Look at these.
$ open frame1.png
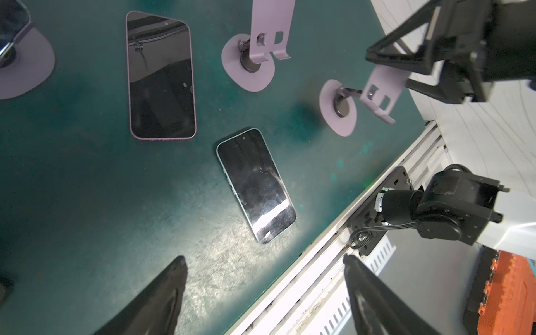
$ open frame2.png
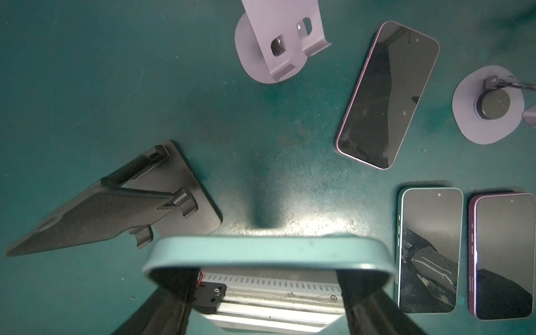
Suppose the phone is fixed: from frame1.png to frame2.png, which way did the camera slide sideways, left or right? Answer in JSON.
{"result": "left"}
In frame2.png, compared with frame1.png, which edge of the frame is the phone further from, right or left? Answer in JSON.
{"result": "left"}
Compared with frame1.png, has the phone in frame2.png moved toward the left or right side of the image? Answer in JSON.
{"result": "right"}
